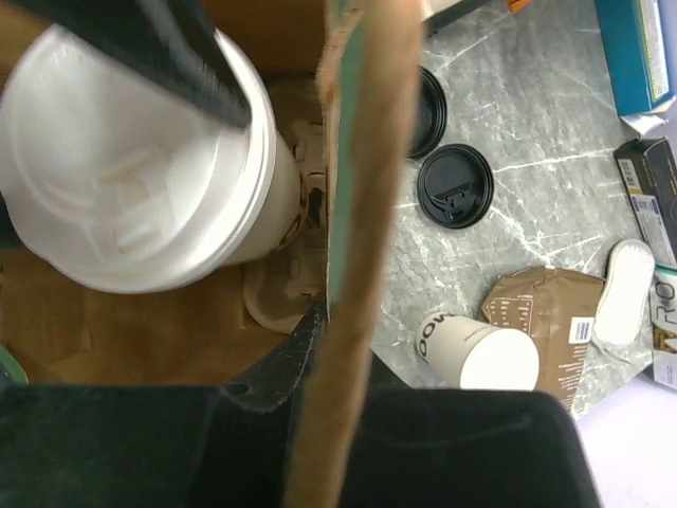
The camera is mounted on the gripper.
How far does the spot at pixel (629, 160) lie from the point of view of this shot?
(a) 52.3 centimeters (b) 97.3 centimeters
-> (a)
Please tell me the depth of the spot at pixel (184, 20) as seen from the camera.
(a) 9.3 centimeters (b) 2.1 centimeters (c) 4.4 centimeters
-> (a)
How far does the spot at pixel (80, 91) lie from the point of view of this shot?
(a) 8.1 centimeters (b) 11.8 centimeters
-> (b)
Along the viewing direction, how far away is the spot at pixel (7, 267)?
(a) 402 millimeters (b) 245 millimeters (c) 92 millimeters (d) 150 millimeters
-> (d)
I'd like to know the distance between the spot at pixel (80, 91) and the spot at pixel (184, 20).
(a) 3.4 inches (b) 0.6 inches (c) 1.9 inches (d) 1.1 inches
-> (c)
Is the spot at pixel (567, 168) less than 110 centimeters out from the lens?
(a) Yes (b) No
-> (a)
